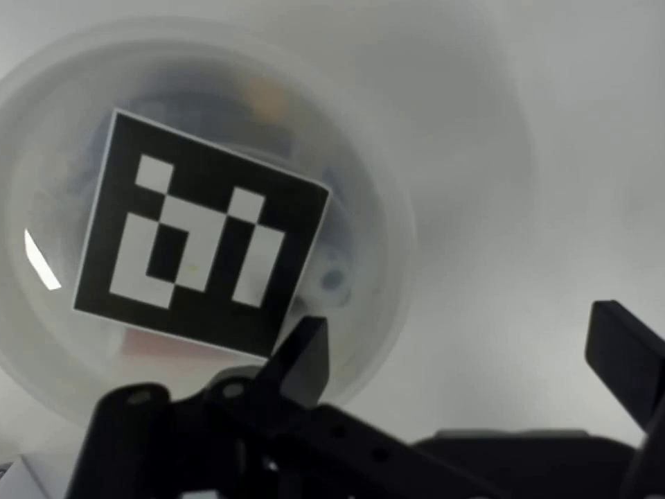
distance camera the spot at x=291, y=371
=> around 11.8 centimeters
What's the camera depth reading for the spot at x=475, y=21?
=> around 19.0 centimeters
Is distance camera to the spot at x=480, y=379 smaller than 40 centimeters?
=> yes
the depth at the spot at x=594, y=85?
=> around 19.7 centimeters
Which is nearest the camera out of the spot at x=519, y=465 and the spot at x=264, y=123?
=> the spot at x=519, y=465
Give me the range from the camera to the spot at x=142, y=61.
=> around 19.7 centimeters
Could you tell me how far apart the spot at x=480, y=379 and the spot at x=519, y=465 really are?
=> around 16.7 centimeters
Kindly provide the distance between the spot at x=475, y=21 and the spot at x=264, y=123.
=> around 9.0 centimeters
